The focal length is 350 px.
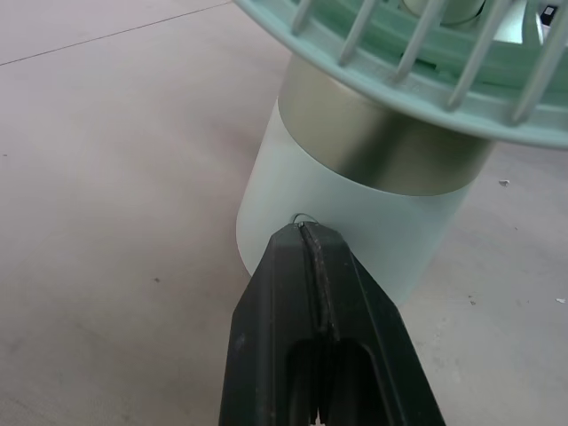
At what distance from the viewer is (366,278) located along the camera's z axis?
0.069 meters

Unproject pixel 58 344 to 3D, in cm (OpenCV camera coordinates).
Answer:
(-7.2, 4.1, 10.8)

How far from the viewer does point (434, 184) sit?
0.301 feet

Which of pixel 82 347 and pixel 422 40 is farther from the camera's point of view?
pixel 82 347

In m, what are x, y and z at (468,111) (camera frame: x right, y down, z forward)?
(0.032, -0.018, 0.064)

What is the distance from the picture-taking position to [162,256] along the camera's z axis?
5.28 inches

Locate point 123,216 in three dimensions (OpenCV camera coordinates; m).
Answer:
(-0.069, 0.001, 0.145)

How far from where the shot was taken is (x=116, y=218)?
0.471 feet

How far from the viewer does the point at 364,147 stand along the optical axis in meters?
0.086

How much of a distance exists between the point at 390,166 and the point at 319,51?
3.5 centimetres

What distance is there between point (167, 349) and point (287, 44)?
0.095 m

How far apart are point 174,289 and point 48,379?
0.044 m

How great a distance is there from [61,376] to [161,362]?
29 millimetres

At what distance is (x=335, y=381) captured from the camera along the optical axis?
2.44 inches

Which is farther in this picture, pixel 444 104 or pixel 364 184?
pixel 364 184

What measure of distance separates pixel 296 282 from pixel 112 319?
8.2 centimetres

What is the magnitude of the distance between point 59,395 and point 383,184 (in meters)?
0.109

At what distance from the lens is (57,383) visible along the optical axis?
0.101m

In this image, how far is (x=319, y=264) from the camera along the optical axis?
0.069 metres

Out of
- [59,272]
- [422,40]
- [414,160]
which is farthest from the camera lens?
[59,272]

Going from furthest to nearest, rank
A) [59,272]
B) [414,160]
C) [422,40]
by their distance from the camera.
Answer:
1. [59,272]
2. [414,160]
3. [422,40]

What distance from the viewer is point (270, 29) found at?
2.59 inches
